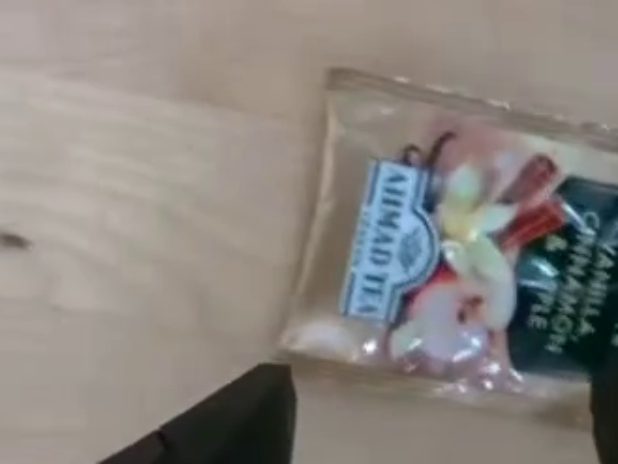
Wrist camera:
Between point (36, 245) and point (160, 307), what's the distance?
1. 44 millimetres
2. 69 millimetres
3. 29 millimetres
3. 29 millimetres
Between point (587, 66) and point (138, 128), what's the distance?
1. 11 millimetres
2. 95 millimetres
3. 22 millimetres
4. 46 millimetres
2. 95 millimetres
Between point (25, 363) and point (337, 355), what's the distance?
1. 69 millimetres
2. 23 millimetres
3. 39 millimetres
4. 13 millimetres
1. 69 millimetres
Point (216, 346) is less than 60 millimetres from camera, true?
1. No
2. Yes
1. No
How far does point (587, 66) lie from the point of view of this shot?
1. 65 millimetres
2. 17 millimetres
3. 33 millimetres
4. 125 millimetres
4. 125 millimetres
